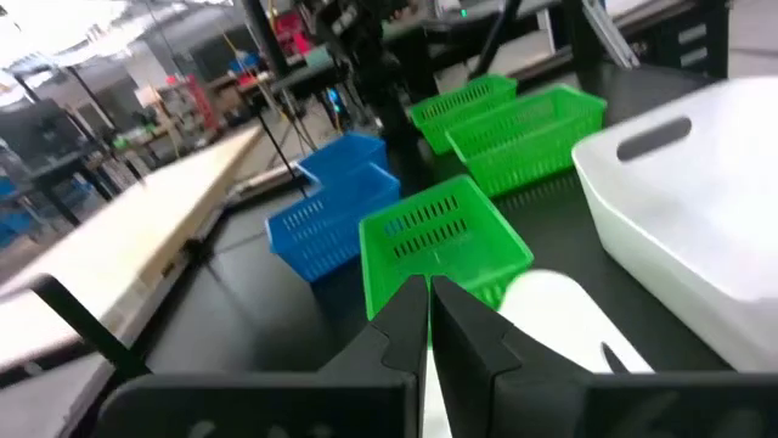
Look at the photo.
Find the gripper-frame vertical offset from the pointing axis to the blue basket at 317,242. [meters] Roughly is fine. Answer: 0.13 meters down
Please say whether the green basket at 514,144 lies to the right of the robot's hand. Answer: yes
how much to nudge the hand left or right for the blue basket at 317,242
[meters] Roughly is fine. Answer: 0.10 meters left
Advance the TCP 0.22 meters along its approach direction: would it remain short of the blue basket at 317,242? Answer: yes
